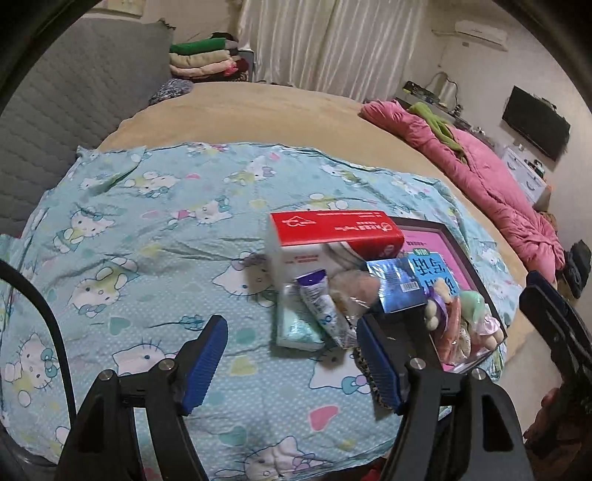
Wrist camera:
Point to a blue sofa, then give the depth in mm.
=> No blue sofa visible
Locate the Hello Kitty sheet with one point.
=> (148, 229)
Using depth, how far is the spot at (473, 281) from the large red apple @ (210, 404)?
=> Not in view
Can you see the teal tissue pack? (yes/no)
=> Yes
